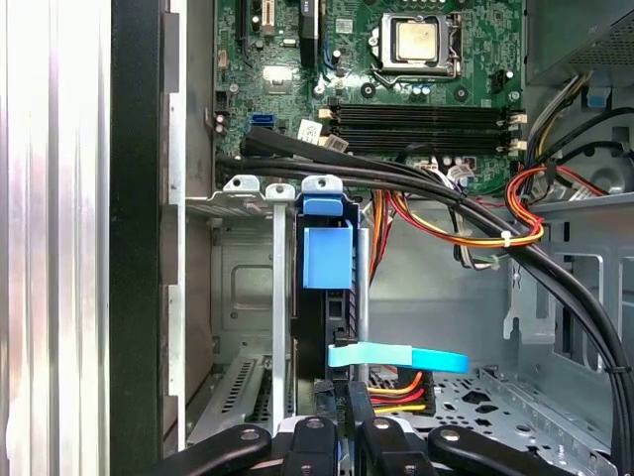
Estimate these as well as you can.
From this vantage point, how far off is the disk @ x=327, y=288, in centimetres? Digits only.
16.7
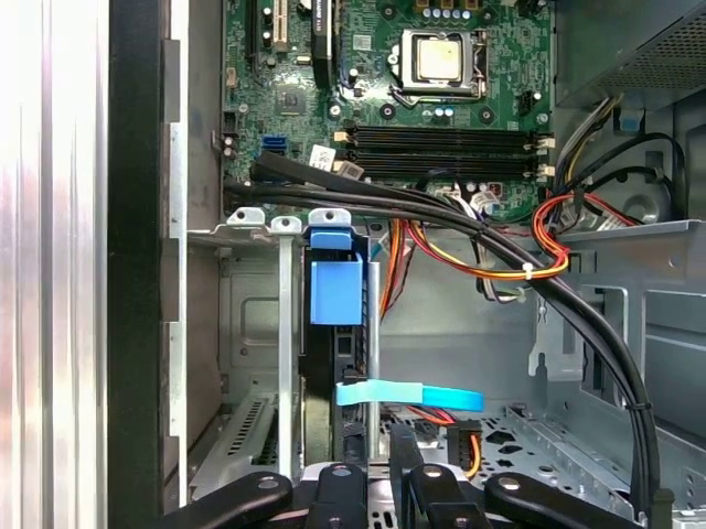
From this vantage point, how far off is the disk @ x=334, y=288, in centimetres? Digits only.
17.9
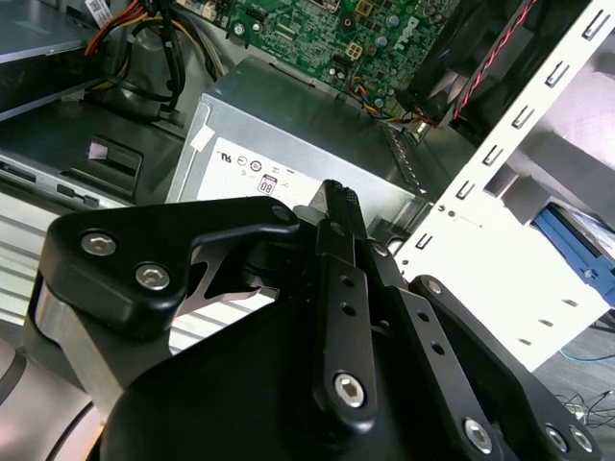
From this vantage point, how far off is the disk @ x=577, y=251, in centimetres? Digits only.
30.3
